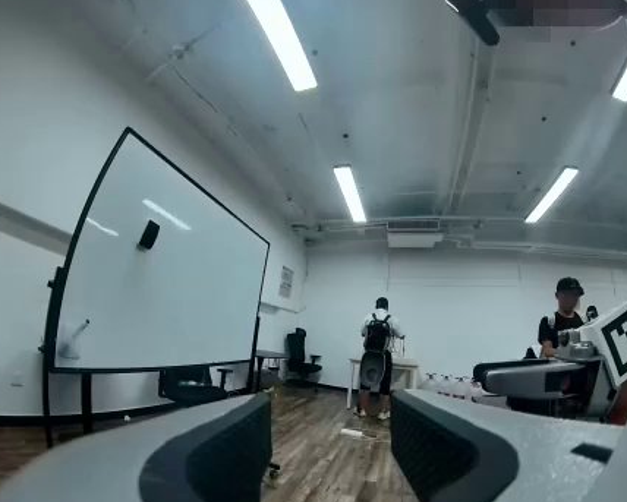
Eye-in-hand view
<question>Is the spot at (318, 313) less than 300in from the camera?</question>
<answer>yes</answer>
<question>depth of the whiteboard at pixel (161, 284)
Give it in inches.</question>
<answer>approx. 34.8in</answer>
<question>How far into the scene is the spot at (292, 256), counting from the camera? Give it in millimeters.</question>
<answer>approx. 4455mm</answer>
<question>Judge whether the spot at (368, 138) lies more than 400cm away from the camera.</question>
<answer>no</answer>
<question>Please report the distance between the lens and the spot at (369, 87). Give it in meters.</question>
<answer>approx. 2.057m</answer>
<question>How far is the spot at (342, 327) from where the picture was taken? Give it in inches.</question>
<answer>approx. 164.6in</answer>
